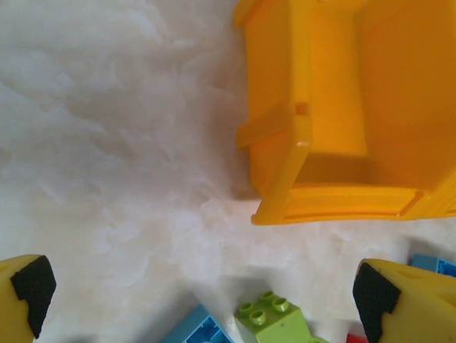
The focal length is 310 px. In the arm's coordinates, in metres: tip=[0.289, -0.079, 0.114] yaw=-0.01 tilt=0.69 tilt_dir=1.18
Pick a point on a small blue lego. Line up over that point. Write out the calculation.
Small blue lego: pixel (425, 262)
Spot straight below the gripper: (153, 242)
Gap right in the image ≈ 0.199 m
Gap up in the image ≈ -0.017 m
Image right, in the arm's axes = (cos(yaw), sin(yaw)) = (cos(-0.01), sin(-0.01)) = (1.000, -0.010)
Image up, in the arm's axes = (-sin(yaw), cos(yaw)) = (0.010, 1.000)
Move = gap right × image right + gap up × image up = 0.199 × (1.000, -0.010) + (-0.017) × (0.010, 1.000) = (0.199, -0.019) m
Goal = tip + move = (0.289, -0.079) + (0.199, -0.019) = (0.488, -0.098) m
Distance to move = √(0.199² + (-0.019)²) = 0.200 m
Lined up already (within 0.02 m)? 0.200 ≥ 0.02, so no
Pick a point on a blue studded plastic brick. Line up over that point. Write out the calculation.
Blue studded plastic brick: pixel (199, 329)
Spot straight below the gripper: (153, 242)
Gap right in the image ≈ 0.025 m
Gap up in the image ≈ -0.049 m
Image right, in the arm's axes = (cos(yaw), sin(yaw)) = (cos(-0.01), sin(-0.01)) = (1.000, -0.010)
Image up, in the arm's axes = (-sin(yaw), cos(yaw)) = (0.010, 1.000)
Move = gap right × image right + gap up × image up = 0.025 × (1.000, -0.010) + (-0.049) × (0.010, 1.000) = (0.025, -0.049) m
Goal = tip + move = (0.289, -0.079) + (0.025, -0.049) = (0.314, -0.128) m
Distance to move = √(0.025² + (-0.049)²) = 0.055 m
Lined up already (within 0.02 m)? 0.055 ≥ 0.02, so no
